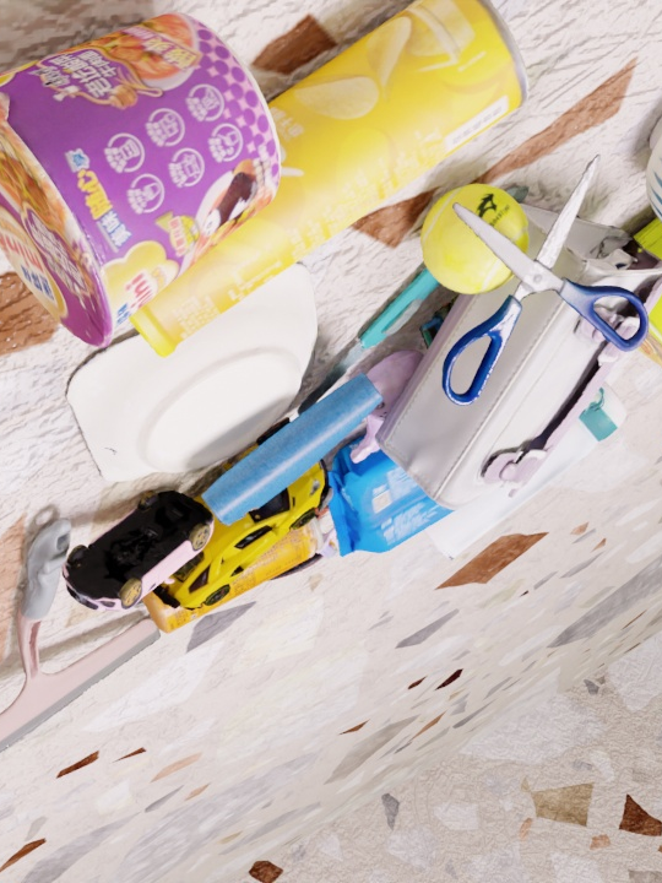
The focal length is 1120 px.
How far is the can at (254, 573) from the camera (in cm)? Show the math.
Opposite edges: (149, 618), (325, 535)
True size parallel to the image plane: about 15.4 cm
Size in the image = sqrt((325 - 149)^2 + (618 - 535)^2) = 195 px
Distance = focal length * true size / size in the image = 1120 * 15.4 / 195 = 88.5 cm
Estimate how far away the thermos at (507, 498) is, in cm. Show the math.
Opposite edges: (438, 550), (619, 400)
True size parallel to the image plane: about 22.9 cm
Size in the image = sqrt((619 - 438)^2 + (550 - 400)^2) = 235 px
Distance = focal length * true size / size in the image = 1120 * 22.9 / 235 = 109.1 cm
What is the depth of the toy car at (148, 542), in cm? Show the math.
Opposite edges: (74, 599), (204, 504)
True size parallel to the image plane: about 10.9 cm
Size in the image = sqrt((204 - 74)^2 + (599 - 504)^2) = 161 px
Distance = focal length * true size / size in the image = 1120 * 10.9 / 161 = 75.8 cm
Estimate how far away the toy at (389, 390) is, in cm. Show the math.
Opposite edges: (403, 350), (352, 461)
True size parallel to the image plane: about 9.1 cm
Size in the image = sqrt((403 - 352)^2 + (461 - 350)^2) = 122 px
Distance = focal length * true size / size in the image = 1120 * 9.1 / 122 = 83.5 cm
